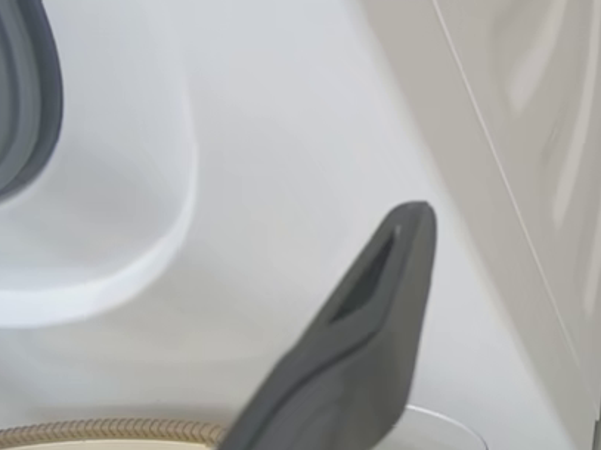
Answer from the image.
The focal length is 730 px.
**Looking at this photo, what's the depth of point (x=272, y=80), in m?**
Approx. 0.236 meters

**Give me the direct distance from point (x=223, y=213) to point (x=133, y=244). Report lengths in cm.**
Approx. 7.4 centimeters

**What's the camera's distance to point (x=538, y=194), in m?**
Approx. 0.331 meters

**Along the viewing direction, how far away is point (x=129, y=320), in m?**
Approx. 0.405 meters

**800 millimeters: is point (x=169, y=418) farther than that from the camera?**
No

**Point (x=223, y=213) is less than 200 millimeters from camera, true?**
No

